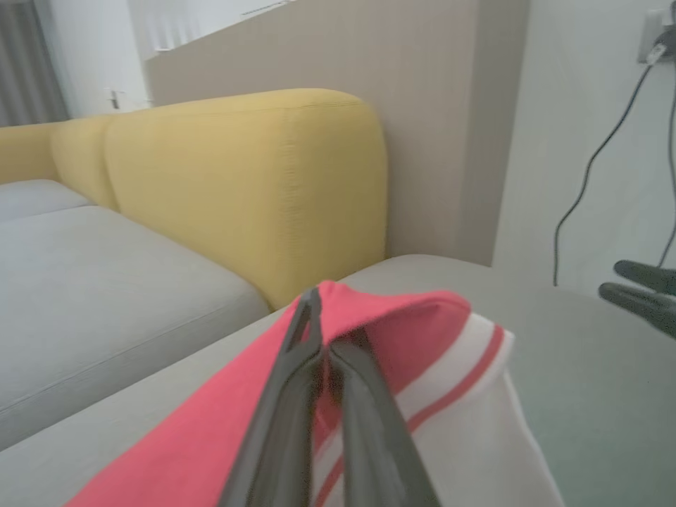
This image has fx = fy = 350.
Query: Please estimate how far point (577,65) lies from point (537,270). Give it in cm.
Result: 46.4cm
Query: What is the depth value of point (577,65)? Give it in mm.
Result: 719mm
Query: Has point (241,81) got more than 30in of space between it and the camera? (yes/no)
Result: yes
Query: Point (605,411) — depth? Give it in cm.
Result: 32.2cm
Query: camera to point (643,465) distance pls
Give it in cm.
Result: 27.4cm
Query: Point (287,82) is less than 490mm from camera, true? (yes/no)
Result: no
